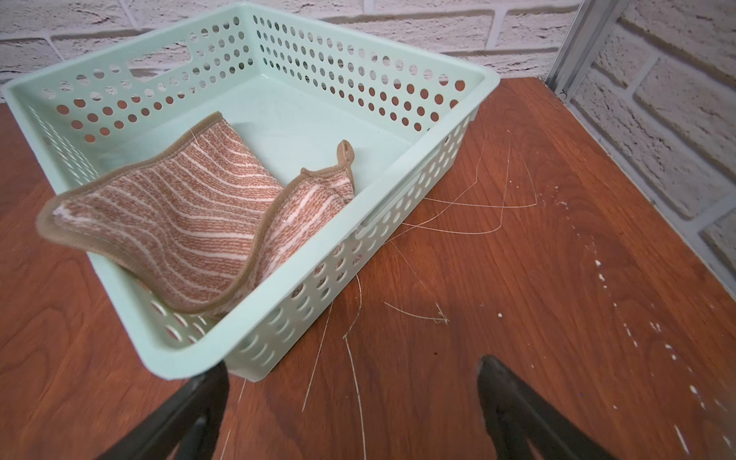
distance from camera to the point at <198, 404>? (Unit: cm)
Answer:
Around 7.0 cm
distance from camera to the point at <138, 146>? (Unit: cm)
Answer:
Around 29.6 cm
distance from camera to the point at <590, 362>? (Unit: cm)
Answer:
Around 15.4 cm
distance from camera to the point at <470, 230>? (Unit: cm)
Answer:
Around 21.4 cm
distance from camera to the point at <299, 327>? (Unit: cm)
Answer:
Around 15.6 cm
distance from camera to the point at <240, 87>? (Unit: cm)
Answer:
Around 36.0 cm
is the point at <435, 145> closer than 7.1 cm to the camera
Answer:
No
